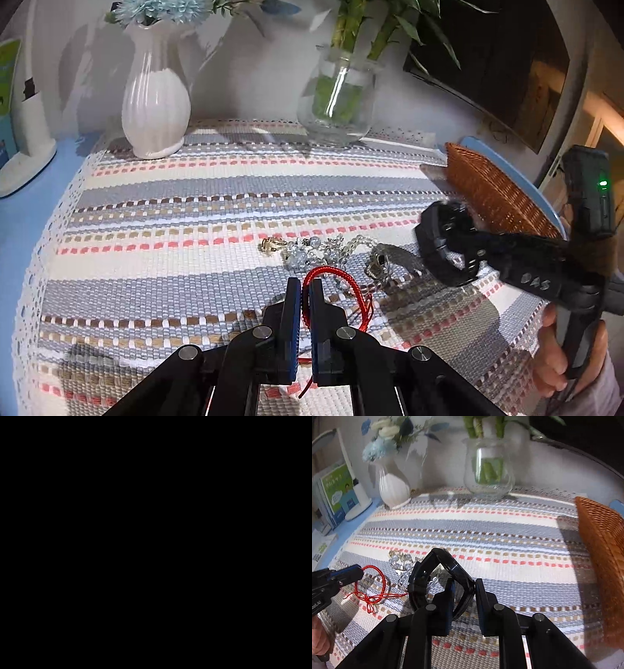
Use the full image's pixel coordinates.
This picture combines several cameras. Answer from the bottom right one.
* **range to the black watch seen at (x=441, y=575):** 0.176 m
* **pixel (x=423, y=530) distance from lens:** 0.253 m
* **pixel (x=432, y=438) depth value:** 0.270 m
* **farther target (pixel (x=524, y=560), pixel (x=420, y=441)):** pixel (x=420, y=441)
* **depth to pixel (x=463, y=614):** 0.135 m
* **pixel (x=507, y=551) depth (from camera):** 0.195 m
